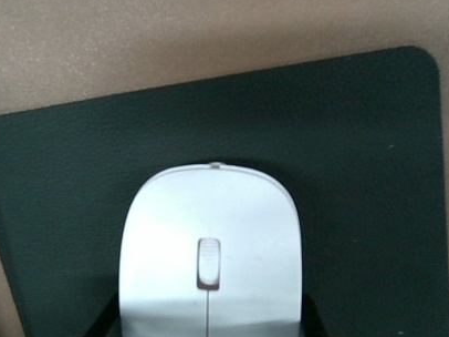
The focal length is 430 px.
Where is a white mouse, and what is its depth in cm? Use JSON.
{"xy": [209, 289], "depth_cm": 12.9}
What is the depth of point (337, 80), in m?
0.144
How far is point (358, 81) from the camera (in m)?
0.144
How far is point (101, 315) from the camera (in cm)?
13.9
